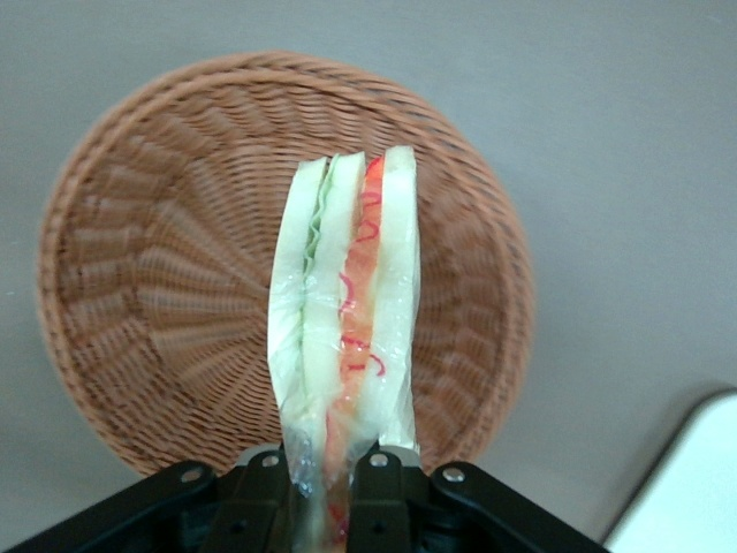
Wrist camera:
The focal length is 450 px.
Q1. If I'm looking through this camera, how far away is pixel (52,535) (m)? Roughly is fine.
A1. approx. 0.09 metres

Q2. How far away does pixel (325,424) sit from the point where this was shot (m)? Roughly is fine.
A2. approx. 0.13 metres

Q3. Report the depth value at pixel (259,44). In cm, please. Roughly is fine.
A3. approx. 27 centimetres

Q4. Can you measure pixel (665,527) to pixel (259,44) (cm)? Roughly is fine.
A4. approx. 46 centimetres

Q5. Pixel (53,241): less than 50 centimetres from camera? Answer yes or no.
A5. yes

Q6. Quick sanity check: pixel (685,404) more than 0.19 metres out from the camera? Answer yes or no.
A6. yes

